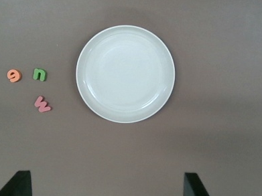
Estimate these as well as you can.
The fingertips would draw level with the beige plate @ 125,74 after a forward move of 0.381m.
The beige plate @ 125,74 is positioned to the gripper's right.
